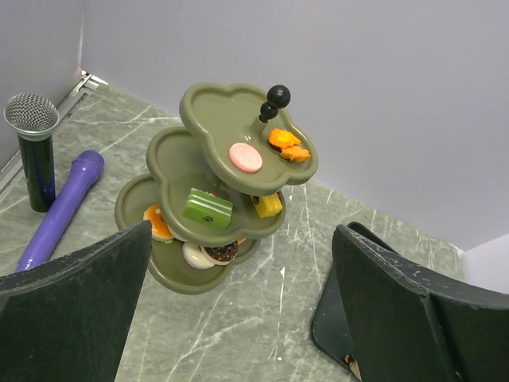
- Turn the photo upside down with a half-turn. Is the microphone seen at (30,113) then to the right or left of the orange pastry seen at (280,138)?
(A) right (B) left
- A
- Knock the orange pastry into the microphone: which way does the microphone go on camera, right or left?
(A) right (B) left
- B
